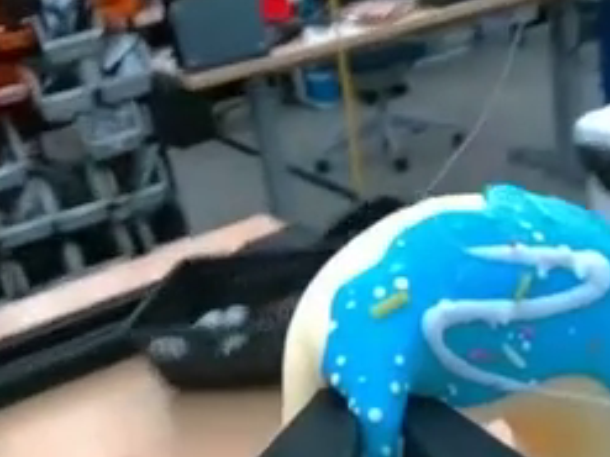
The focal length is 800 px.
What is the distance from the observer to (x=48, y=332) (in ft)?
1.918

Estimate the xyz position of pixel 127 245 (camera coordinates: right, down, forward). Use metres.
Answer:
(-0.502, 0.051, 2.240)

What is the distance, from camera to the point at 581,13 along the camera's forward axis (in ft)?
9.673

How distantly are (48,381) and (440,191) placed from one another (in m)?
2.679

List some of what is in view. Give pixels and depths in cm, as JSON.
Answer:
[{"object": "doughnut", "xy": [524, 339], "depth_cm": 10.9}]

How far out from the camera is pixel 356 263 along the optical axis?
0.365ft

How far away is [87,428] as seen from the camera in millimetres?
488

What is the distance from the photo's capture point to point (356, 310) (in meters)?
0.105

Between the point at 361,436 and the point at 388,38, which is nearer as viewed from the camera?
the point at 361,436

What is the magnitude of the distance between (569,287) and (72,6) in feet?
6.825

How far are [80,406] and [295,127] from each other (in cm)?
325.9

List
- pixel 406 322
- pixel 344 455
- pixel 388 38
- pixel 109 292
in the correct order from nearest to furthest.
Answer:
pixel 344 455 → pixel 406 322 → pixel 109 292 → pixel 388 38

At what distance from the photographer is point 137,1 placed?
2.173m

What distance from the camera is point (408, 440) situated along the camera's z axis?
90mm

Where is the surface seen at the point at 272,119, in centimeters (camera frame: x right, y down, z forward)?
(-10.3, -34.2, 256.7)

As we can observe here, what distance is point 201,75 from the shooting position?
6.878 ft

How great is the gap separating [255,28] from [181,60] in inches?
8.48
